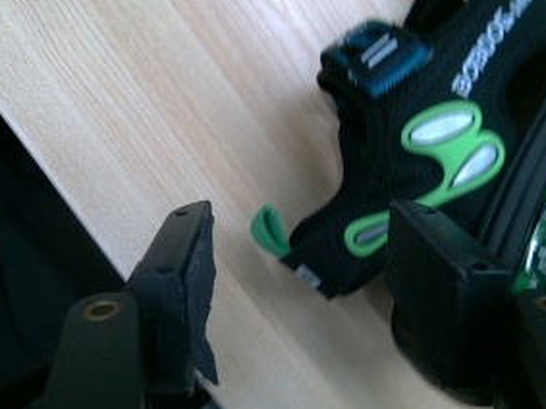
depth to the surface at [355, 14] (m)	0.187
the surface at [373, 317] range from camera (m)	0.181
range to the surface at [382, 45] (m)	0.125
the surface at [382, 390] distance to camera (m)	0.180
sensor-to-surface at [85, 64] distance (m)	0.168
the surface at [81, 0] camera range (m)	0.169
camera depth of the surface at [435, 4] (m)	0.155
